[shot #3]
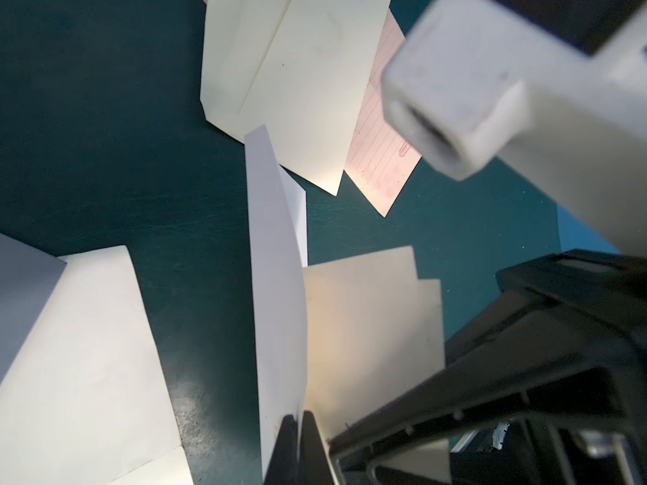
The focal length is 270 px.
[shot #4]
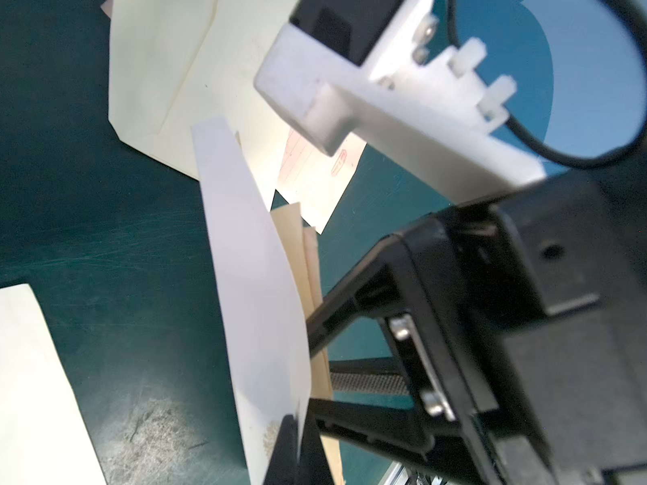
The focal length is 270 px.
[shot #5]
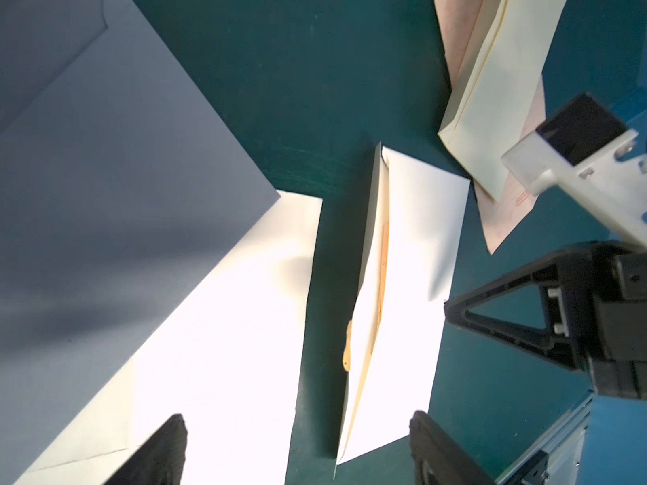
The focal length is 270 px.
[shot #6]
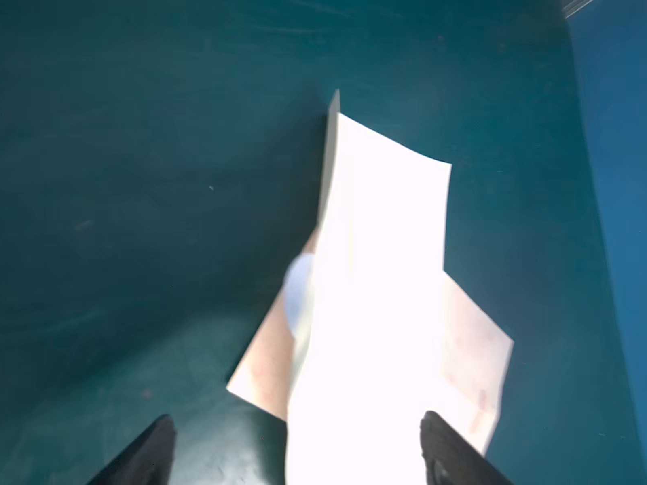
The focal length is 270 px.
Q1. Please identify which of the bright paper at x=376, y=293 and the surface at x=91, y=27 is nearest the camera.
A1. It's the surface at x=91, y=27.

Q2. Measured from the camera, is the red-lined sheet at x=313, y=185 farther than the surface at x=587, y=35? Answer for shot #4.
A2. No

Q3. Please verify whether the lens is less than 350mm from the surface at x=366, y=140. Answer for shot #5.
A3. Yes

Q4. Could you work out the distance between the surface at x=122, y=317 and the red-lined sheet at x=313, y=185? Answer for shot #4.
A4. That's roughly 182mm.

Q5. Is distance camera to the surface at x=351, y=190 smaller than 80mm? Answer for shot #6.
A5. No

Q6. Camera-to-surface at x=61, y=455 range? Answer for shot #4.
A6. The depth is 132mm.

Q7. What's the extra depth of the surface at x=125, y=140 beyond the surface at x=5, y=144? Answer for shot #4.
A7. Roughly 35mm farther from the camera.

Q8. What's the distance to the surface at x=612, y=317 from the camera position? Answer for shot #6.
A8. Maybe 355mm.

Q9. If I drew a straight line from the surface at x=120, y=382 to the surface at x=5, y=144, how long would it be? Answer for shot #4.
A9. Around 136mm.

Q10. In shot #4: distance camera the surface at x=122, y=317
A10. 155mm, roughly.

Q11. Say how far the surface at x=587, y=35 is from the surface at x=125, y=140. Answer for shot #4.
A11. My estimate is 540mm.

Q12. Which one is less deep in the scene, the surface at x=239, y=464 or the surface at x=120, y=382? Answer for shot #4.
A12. The surface at x=120, y=382 is in front.

